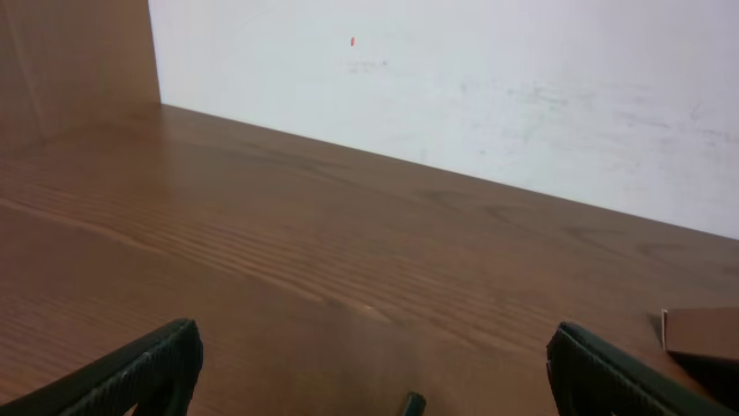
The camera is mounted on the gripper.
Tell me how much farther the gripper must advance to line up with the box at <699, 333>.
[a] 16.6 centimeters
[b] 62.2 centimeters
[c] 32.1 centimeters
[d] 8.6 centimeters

a

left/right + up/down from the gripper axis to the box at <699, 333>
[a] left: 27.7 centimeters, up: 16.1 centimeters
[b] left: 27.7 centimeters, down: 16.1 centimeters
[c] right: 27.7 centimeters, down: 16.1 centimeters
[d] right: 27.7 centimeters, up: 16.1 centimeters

c

